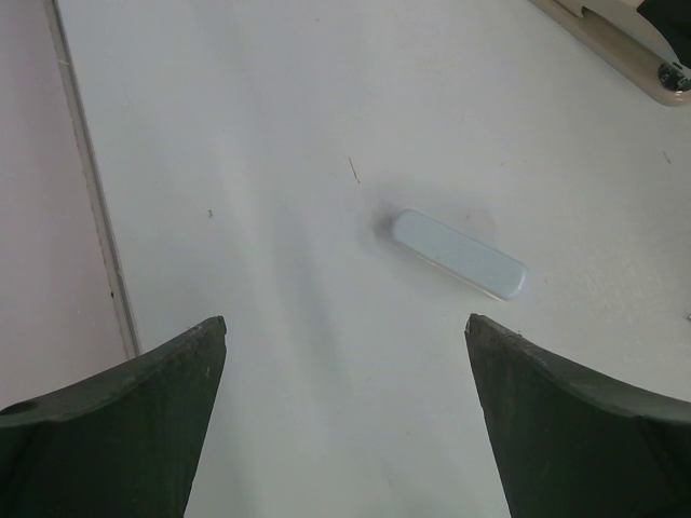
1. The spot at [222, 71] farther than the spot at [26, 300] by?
5.4 cm
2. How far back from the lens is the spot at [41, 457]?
6.2 cm
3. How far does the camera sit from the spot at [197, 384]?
11.9 cm
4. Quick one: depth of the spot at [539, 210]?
32.5 cm
